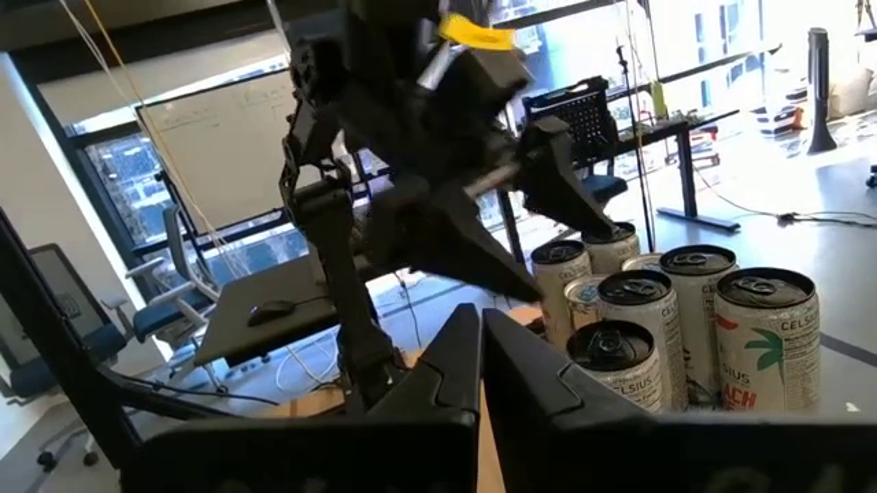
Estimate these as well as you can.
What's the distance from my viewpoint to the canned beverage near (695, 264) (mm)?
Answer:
343 millimetres
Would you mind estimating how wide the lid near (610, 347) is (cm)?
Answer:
5.4 centimetres
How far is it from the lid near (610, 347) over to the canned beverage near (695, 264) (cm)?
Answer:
11.5 centimetres
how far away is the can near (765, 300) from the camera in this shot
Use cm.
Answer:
28.2 centimetres
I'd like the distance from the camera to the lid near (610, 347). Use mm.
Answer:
286 millimetres
